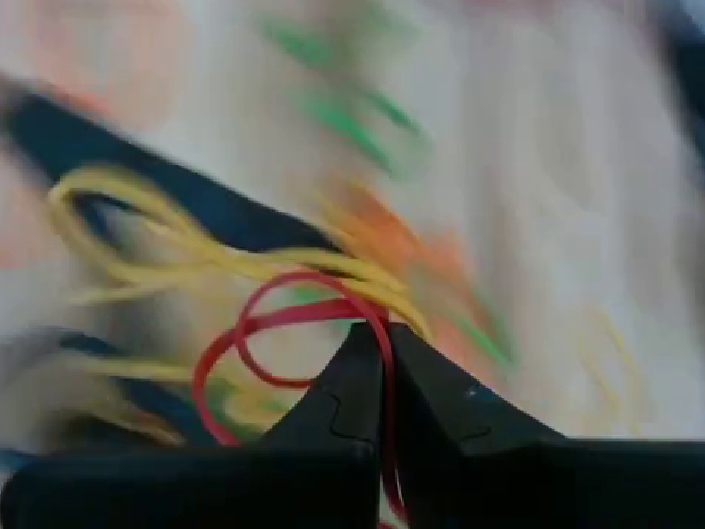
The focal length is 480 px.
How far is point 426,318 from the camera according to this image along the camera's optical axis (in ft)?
0.85

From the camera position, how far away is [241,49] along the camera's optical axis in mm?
224

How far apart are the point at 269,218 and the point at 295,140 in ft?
0.14

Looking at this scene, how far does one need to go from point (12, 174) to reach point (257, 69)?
0.11 metres

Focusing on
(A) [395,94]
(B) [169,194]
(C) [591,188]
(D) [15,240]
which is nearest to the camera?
(D) [15,240]

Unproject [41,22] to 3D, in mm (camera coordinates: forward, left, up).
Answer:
(187, 125, 97)

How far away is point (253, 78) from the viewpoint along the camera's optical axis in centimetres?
22.5

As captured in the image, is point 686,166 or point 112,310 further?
point 686,166

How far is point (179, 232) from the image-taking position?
0.20 meters

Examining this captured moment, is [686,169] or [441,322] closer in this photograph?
[441,322]

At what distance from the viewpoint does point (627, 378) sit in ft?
1.09

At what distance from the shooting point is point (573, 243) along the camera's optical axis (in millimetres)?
318

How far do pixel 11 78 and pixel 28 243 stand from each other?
0.07m

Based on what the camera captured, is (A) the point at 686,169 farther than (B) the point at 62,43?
Yes

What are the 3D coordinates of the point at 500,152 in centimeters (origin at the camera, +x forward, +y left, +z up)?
(29.4, -9.0, 6.9)

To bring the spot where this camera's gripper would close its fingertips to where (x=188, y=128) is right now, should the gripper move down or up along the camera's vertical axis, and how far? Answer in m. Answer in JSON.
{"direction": "up", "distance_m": 0.079}

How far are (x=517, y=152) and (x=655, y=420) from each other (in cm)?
21.8

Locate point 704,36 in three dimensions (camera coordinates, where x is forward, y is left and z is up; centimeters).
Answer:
(37.2, -27.2, 17.7)

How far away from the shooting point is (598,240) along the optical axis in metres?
0.33

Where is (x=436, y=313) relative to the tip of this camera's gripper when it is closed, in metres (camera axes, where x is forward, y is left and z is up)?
(0.153, -0.038, -0.009)

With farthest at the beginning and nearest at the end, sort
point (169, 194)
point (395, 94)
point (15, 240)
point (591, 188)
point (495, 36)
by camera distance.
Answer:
point (591, 188) → point (495, 36) → point (395, 94) → point (169, 194) → point (15, 240)

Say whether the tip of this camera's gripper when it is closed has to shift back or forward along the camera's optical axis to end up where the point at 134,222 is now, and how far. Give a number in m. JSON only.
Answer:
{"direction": "forward", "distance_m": 0.087}

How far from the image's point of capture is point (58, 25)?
0.19 metres

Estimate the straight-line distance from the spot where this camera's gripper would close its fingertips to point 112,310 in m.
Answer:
0.13

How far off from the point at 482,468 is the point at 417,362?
3.2 cm

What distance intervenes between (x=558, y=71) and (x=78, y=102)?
0.29 meters

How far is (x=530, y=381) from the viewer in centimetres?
29.1
